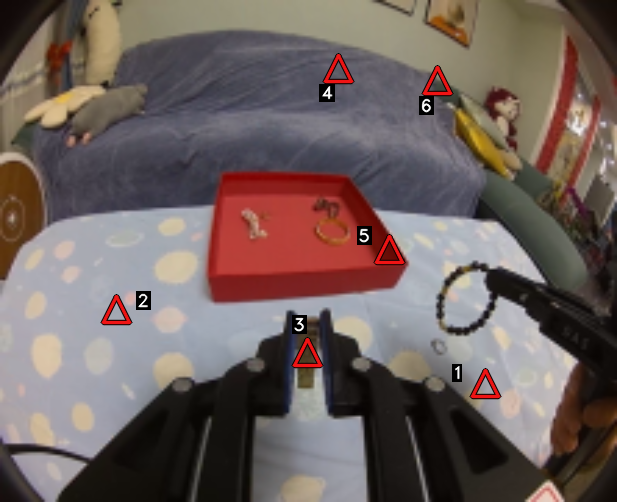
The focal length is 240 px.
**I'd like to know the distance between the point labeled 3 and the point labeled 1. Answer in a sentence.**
The distance is about 11.4 in.

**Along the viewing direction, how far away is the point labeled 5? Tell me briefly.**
Roughly 13.0 in.

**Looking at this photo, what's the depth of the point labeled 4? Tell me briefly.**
39.0 in or so.

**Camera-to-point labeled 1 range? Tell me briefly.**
Roughly 9.0 in.

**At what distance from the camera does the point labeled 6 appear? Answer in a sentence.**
The camera is 47.6 in from the point labeled 6.

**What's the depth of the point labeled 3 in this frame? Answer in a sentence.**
The camera is 4.5 in from the point labeled 3.

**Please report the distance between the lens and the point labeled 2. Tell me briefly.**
8.6 in, roughly.

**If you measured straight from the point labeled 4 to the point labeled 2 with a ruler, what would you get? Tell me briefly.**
approx 55.2 in

